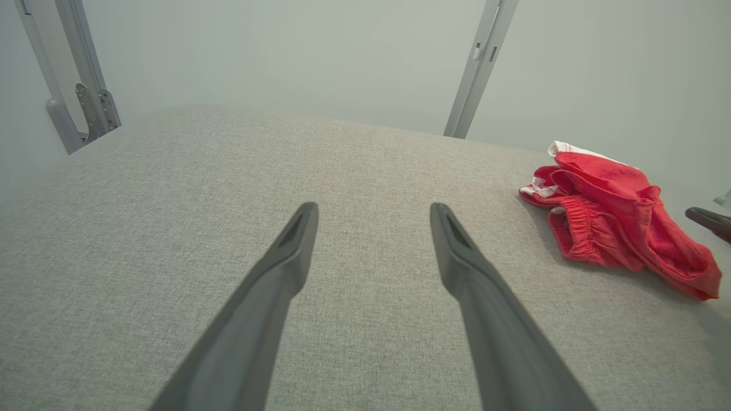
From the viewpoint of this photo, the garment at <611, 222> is 24.5 centimetres away.
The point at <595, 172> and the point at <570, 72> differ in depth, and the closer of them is the point at <595, 172>.
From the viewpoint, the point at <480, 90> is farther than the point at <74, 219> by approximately 50.9 centimetres.
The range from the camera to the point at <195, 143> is 31.8 centimetres.
